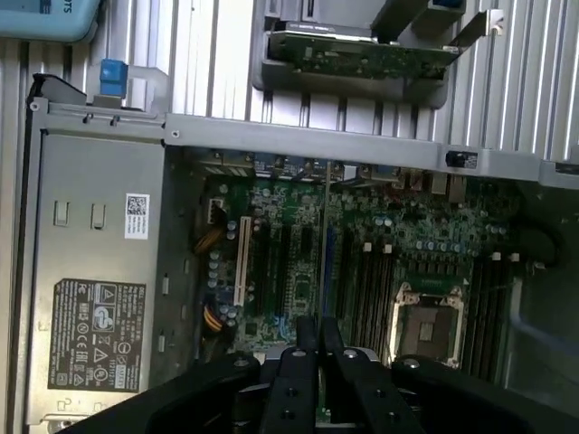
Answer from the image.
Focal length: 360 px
Query: What's the camera's distance to pixel (x=391, y=296)? I need it in centimeters. Use a full sentence.
Result: Pixel (x=391, y=296) has a depth from the camera of 36.7 cm.
Query: Depth check: which is nearer the camera, pixel (x=181, y=350) or the motherboard near (x=298, y=271)? Use a full sentence.
Result: Looking at pixel (x=181, y=350) and the motherboard near (x=298, y=271), the camera sits closer to pixel (x=181, y=350).
Query: camera to pixel (x=524, y=220) distance pls
I need it in centimeters. Use a full sentence.
Result: The camera is separated from pixel (x=524, y=220) by 36.6 cm.
Query: Need depth of pixel (x=462, y=355) from the camera. I need it in centimeters. Use a full sentence.
Result: Seen from the camera, pixel (x=462, y=355) lies at a depth of 37.6 cm.
